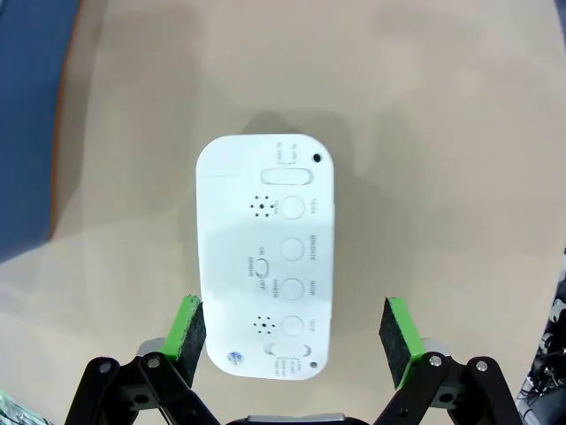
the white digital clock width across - 7 centimeters
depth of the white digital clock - 16 centimeters
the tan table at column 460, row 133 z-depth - 19 centimeters
